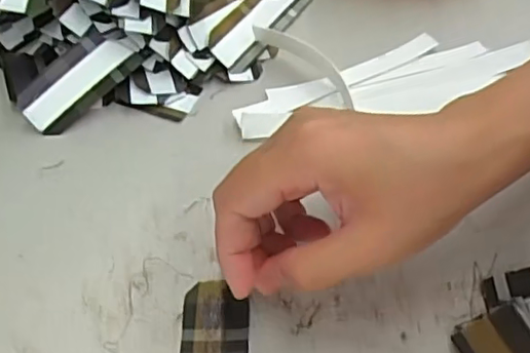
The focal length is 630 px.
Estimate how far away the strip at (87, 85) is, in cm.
35.7
